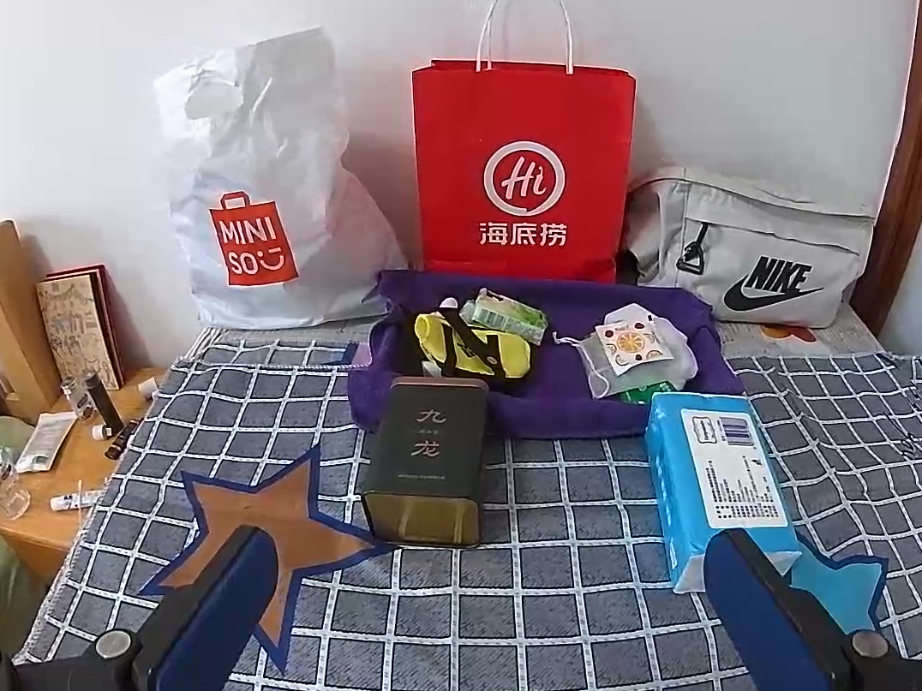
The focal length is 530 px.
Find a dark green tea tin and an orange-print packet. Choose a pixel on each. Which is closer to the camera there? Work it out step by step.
Dark green tea tin: pixel (428, 461), depth ~ 35.6 cm
Orange-print packet: pixel (633, 346), depth ~ 50.5 cm
Depths: 35.6 < 50.5
Closer: dark green tea tin
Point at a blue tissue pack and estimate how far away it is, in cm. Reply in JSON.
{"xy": [719, 479], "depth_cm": 35.2}
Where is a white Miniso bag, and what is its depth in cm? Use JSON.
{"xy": [260, 209], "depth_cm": 44.7}
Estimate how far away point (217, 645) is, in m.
0.080
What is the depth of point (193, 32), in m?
0.478
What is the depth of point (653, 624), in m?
0.322
